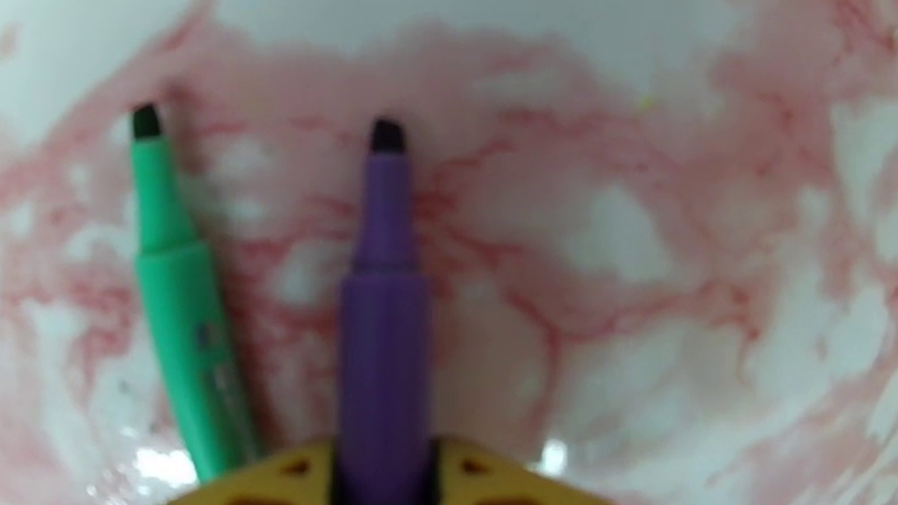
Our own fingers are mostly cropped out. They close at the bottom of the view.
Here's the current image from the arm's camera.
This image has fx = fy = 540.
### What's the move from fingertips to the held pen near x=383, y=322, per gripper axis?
4 mm to the left, then 34 mm up, then 4 mm forward

